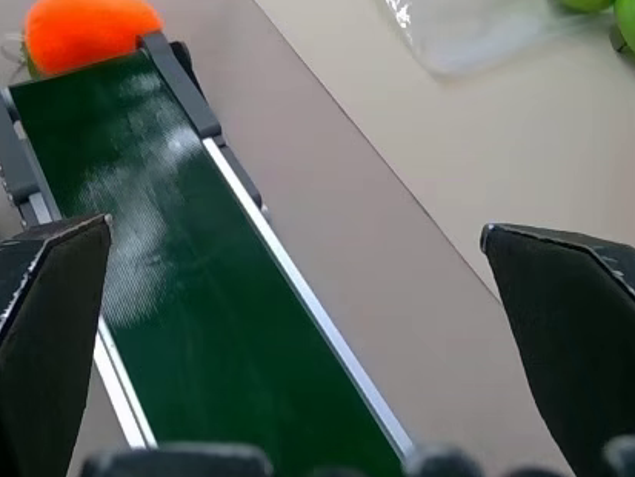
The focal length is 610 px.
Q1. Guess how far point [340, 430] is from the lens. Answer in a sentence.
A1. Point [340, 430] is at a depth of 23.4 centimetres.

Q2. For this image, determine the depth of point [557, 366]. Answer in a sentence.
A2. Relative to the camera, point [557, 366] sits at a depth of 8.6 centimetres.

Q3. Does point [166, 368] lie farther from the camera than point [588, 350]? Answer yes or no.
A3. Yes.

Q4. Give me the depth of point [606, 423]. Answer in a sentence.
A4. From where the picture was taken, point [606, 423] is about 7.6 centimetres away.

Q5. Please report the distance between the lens and point [46, 139]. Answer in a sentence.
A5. In this image, the depth of point [46, 139] is roughly 29.5 centimetres.

Q6. the camera and point [69, 437] more than 20 centimetres apart? Answer yes or no.
A6. No.

Q7. how far is it point [606, 423] to point [69, 437]
Answer in a sentence.
A7. Going straight from point [606, 423] to point [69, 437] covers 6.5 centimetres.

